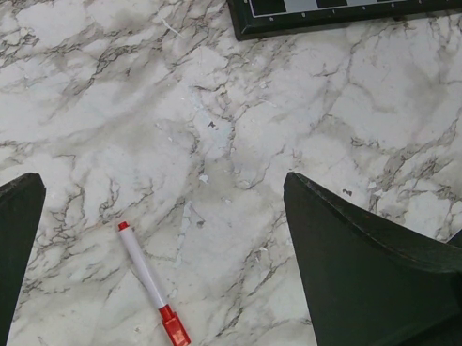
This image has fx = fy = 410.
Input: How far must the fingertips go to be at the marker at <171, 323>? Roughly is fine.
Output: The gap is 20 cm.
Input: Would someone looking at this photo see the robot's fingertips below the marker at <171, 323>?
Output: No.
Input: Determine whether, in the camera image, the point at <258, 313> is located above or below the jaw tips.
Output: The point at <258, 313> appears below the jaw tips in the camera image.
